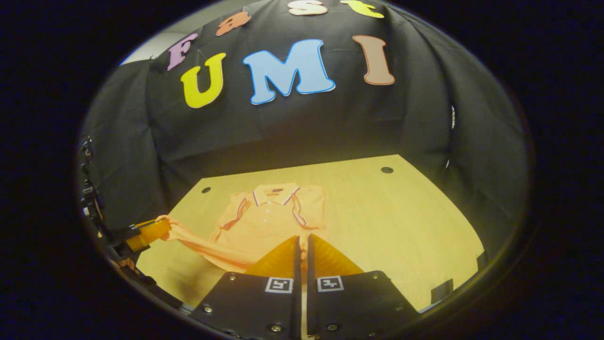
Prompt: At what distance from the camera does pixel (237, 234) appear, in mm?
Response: 367 millimetres from the camera.

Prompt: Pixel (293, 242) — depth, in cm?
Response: I'd say 12.8 centimetres.

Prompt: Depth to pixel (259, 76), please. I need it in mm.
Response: Depth: 480 millimetres.

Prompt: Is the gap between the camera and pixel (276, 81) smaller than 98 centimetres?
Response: Yep

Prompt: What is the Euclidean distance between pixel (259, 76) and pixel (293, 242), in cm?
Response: My estimate is 65.9 centimetres.

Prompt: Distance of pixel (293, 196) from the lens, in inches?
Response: The depth is 19.3 inches.

